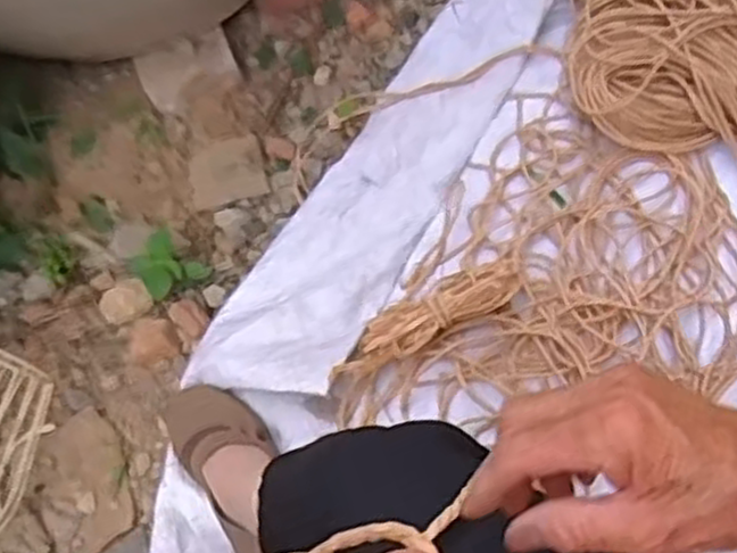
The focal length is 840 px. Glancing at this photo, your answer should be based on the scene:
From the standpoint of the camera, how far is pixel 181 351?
1041 millimetres

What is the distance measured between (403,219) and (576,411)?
2.517 feet

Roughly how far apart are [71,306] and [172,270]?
153 mm

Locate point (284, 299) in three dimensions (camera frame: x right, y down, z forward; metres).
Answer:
(-0.091, 0.028, 0.995)

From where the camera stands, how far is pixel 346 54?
3.997ft

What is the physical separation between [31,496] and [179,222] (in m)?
0.36

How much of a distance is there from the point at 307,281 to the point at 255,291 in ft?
0.20

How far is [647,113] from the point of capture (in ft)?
3.35

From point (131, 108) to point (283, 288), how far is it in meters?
0.38

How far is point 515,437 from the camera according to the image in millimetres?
326

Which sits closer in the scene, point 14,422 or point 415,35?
point 14,422

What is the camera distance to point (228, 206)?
1.12 m

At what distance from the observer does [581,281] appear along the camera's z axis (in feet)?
3.20

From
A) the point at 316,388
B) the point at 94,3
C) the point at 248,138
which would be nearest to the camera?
the point at 316,388

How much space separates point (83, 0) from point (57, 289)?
353 mm

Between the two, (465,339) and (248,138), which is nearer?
(465,339)

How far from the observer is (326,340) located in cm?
97.8

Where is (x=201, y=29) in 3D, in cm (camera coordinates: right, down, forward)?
(-21.1, -32.3, 118.3)

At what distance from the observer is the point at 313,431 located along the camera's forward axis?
3.103ft

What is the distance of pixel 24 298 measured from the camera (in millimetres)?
1135

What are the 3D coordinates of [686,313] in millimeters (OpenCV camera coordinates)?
(371, 43, 941)

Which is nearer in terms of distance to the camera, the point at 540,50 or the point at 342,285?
the point at 342,285

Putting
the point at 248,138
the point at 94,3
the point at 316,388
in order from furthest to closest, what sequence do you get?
1. the point at 248,138
2. the point at 94,3
3. the point at 316,388
